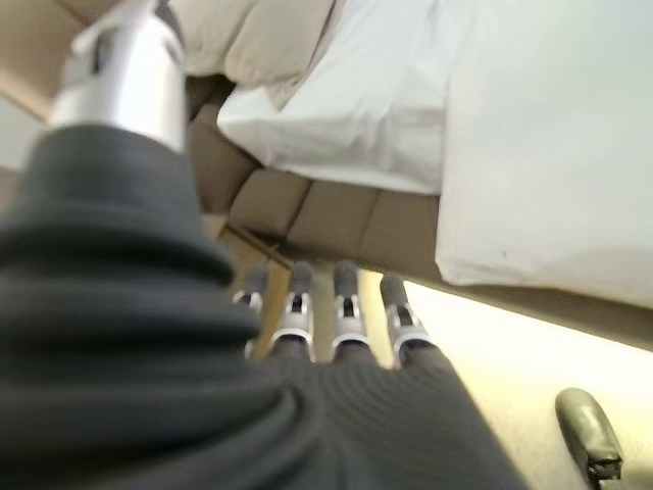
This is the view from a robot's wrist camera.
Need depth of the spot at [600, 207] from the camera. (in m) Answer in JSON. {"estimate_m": 0.317}
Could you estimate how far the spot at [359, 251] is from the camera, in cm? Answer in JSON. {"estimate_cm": 62.8}
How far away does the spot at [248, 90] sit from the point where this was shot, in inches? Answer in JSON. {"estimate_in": 30.9}
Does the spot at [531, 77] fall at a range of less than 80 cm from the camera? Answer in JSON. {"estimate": true}
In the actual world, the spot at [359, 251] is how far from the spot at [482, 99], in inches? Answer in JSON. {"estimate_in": 12.6}
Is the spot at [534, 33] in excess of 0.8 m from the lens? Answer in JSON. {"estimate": false}
